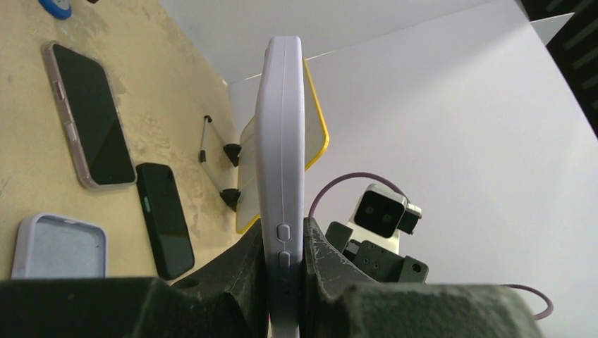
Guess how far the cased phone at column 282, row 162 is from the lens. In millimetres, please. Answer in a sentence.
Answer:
The cased phone at column 282, row 162 lies at roughly 75mm from the camera.
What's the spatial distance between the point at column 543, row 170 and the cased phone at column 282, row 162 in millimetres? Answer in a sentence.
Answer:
The distance from the point at column 543, row 170 to the cased phone at column 282, row 162 is 942mm.
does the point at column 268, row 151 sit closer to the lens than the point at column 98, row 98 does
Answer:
yep
